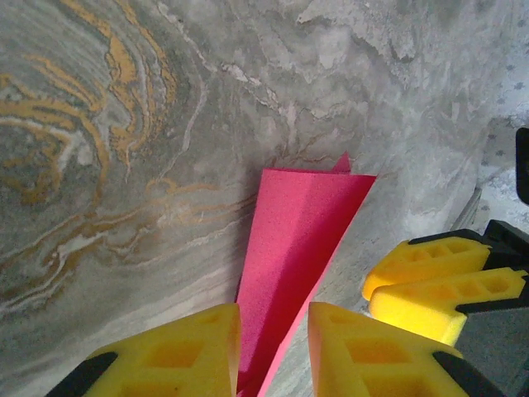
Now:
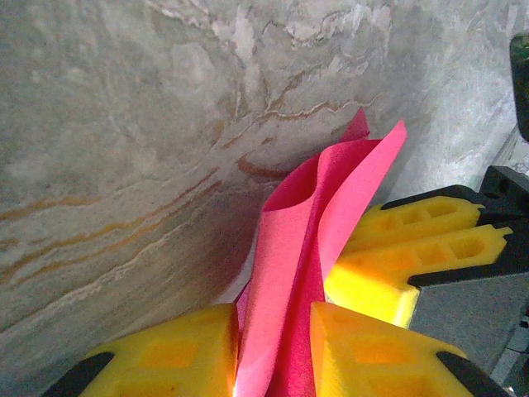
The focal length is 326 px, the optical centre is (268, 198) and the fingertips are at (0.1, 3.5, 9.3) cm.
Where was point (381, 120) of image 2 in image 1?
[361, 171]
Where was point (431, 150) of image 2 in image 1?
[399, 200]
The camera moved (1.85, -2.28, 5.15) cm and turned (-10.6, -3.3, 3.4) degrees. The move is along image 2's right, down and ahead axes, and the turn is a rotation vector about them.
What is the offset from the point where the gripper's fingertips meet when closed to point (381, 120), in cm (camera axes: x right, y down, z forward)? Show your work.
Match in image 1: (361, 171)
Lens distortion: small
Without the rotation = (361, 171) rotated by (10.6, 3.3, -3.4) degrees = (382, 101)
Shift in y = 101 - 120 = -19 px
Pixels from centre = 101 - 198 = -97 px
Depth = (focal length × move down - pixels from centre × move ahead) / shift = (326 × (-2.28) - (-97) × 5.15) / (-19) = (-743.28 - (-499.55)) / (-19) = -243.73 / (-19) = 12.8 cm
Right of the camera = (x - centre x) × depth / focal length = (381 - 268) × 12.8 / 326 = 4.4 cm
Down from the camera = (y - centre y) × depth / focal length = (120 - 198) × 12.8 / 326 = -3.1 cm
From the fingertips = (right, down, depth) - fingertips = (4.4, -3.1, 12.8) - (0.1, 3.5, 9.3) = (4.3, -6.6, 3.5) cm
Between the fingers? no
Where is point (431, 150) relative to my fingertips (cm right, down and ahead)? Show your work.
Match in image 1: (399, 200)
Lens distortion: small
Without the rotation = (399, 200) rotated by (10.6, 3.3, -3.4) degrees = (422, 130)
Shift in y = 130 - 150 = -20 px
Pixels from centre = 130 - 198 = -68 px
Depth = (focal length × move down - pixels from centre × move ahead) / shift = (326 × (-2.28) - (-68) × 5.15) / (-20) = (-743.28 - (-350.2)) / (-20) = -393.08 / (-20) = 19.7 cm
Right of the camera ≈ 10.0 cm
Down from the camera ≈ -3.0 cm
From the fingertips = (right, down, depth) - fingertips = (10.0, -3.0, 19.7) - (0.1, 3.5, 9.3) = (9.9, -6.5, 10.4) cm
Between the fingers? no
